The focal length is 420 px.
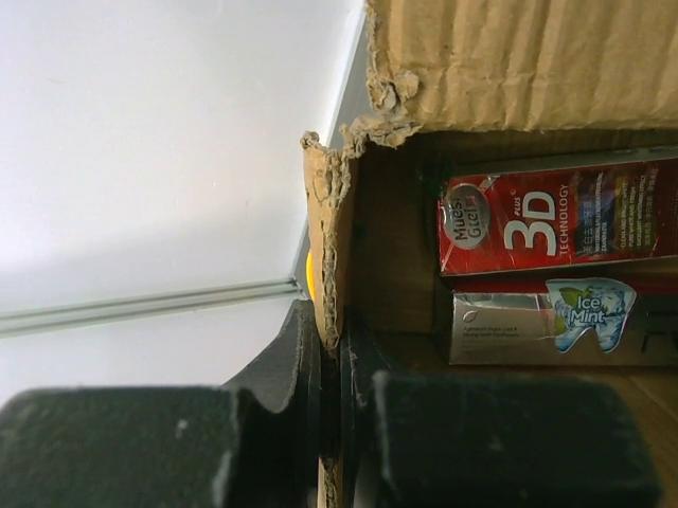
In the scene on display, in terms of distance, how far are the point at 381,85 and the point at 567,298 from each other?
0.191m

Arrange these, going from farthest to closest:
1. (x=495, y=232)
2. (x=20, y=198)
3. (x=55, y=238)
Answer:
(x=55, y=238)
(x=20, y=198)
(x=495, y=232)

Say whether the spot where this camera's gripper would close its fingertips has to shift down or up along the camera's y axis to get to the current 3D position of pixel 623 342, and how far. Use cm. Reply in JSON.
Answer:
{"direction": "down", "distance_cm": 3.1}

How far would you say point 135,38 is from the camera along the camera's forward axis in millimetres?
501

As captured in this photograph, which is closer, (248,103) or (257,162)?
(248,103)

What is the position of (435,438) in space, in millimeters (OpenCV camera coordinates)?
(7, 14, 31)

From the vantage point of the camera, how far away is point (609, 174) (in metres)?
0.209

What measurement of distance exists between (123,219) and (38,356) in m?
0.246

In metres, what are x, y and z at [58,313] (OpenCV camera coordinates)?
(-0.466, 0.095, 0.682)

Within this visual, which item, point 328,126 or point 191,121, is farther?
point 328,126

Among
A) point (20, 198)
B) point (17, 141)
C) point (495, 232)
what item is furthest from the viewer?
point (20, 198)

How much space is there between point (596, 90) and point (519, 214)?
116 millimetres

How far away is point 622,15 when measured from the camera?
99mm

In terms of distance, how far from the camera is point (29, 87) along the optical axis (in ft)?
1.587

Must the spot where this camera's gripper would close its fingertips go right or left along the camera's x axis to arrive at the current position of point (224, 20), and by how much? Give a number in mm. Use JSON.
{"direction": "left", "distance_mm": 146}

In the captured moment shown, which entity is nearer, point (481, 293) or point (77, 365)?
point (481, 293)

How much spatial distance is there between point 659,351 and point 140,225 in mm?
669

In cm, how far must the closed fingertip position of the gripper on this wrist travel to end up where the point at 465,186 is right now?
10.5

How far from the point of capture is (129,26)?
491 millimetres

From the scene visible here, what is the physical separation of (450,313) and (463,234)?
4.4 centimetres

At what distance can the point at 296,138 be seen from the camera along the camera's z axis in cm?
69.2

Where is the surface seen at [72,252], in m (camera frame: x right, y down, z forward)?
(-0.415, -0.006, 0.639)

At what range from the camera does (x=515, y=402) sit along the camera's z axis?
33 millimetres

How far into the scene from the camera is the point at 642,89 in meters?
0.103

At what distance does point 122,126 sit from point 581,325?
22.88 inches

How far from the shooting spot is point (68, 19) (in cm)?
46.1

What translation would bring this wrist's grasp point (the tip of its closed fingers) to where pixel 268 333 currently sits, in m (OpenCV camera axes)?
(-0.133, 0.129, 0.644)
